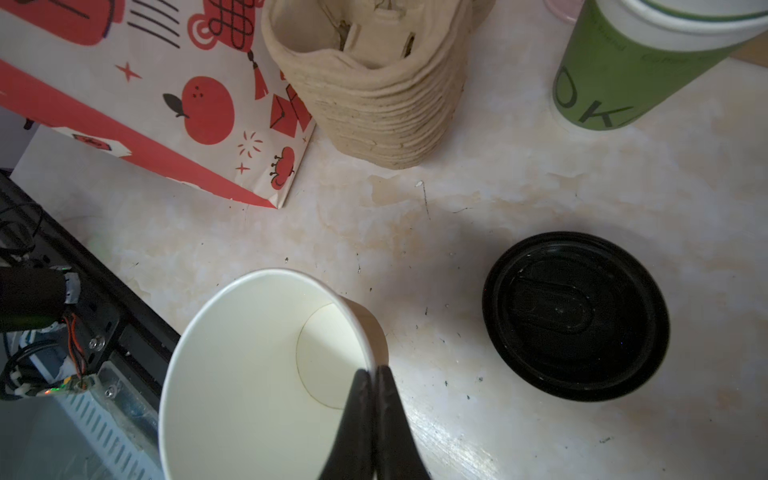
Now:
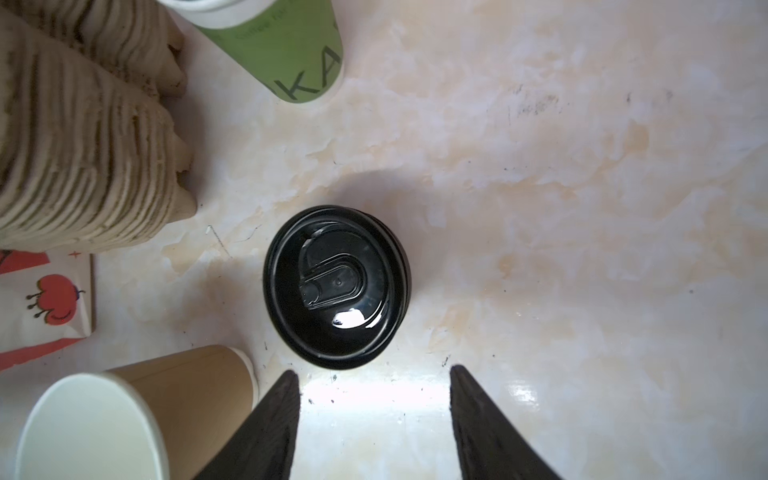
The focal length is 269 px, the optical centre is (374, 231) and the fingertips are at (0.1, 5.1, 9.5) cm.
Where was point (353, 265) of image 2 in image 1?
[586, 305]
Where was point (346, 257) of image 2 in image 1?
[580, 293]
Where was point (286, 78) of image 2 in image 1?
[609, 104]
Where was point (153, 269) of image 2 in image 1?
[354, 188]
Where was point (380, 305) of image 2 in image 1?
[591, 354]
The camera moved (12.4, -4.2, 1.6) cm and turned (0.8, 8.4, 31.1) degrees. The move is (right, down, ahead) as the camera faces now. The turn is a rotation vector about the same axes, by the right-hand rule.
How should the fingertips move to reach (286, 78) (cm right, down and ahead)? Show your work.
Match in image 1: (609, 104)
Lens distortion: small
Corrected for the turn = (609, 104) rotated by (-0.8, -8.4, -31.1) degrees = (462, 35)
Disparity in x = 462 − 286 = 176 px
Pixels from centre = 462 − 374 = 88 px
Depth = (focal length × move right − pixels from centre × move ahead) / disparity = (269 × 12.4 − 88 × 1.6) / 176 = (3335.6 − 140.8) / 176 = 3194.8 / 176 = 18.2 cm
Right of the camera ≈ -5.9 cm
Down from the camera ≈ -9.6 cm
From the fingertips = (right, down, depth) − fingertips = (-5.9, -9.6, 18.2) − (0.1, 5.1, 9.5) = (-6.0, -14.7, 8.7) cm
Would closing now pinch that exact spot? no
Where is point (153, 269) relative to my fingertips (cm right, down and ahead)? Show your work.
Match in image 1: (354, 188)
Lens distortion: small
Corrected for the turn = (354, 188) rotated by (-0.8, -8.4, -31.1) degrees = (297, 218)
Disparity in x = 297 − 153 = 144 px
Pixels from centre = 297 − 374 = -77 px
Depth = (focal length × move right − pixels from centre × move ahead) / disparity = (269 × 12.4 − (-77) × 1.6) / 144 = (3335.6 − (-123.2)) / 144 = 3458.8 / 144 = 24.0 cm
Right of the camera ≈ -19.7 cm
Down from the camera ≈ 3.2 cm
From the fingertips = (right, down, depth) − fingertips = (-19.7, 3.2, 24.0) − (0.1, 5.1, 9.5) = (-19.8, -1.9, 14.5) cm
Would closing now pinch that exact spot? no
